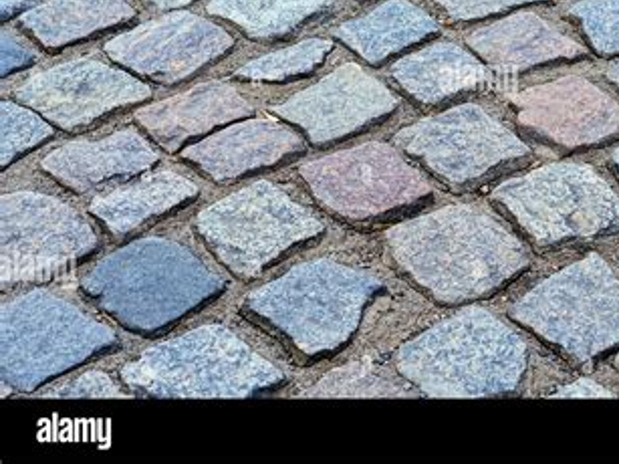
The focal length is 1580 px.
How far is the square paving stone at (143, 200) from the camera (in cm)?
340.3
